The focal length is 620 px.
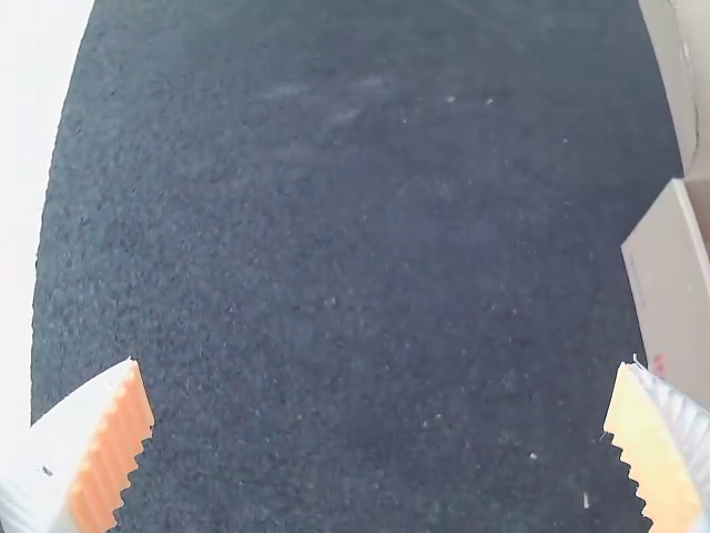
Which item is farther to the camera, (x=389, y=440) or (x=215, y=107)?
(x=215, y=107)

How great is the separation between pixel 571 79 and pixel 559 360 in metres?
0.202

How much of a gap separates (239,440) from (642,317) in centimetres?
23.8

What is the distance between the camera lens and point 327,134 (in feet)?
1.239

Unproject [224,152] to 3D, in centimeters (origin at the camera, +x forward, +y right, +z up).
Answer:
(37.4, -10.1, 8.0)

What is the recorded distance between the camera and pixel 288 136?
0.378 metres

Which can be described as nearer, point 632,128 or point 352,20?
point 632,128

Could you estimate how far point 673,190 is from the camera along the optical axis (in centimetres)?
27.1

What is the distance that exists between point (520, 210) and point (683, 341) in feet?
0.428

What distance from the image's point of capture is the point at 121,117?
15.27 inches

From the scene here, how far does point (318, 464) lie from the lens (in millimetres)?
307

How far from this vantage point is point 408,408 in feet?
1.044

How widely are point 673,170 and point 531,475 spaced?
225 mm

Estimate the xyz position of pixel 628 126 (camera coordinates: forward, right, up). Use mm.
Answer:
(382, 170, 105)

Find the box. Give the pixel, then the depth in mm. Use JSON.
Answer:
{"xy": [677, 289], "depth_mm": 281}

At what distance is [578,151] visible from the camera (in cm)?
37.3

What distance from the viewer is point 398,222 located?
0.356 meters

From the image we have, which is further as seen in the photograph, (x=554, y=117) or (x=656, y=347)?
(x=554, y=117)
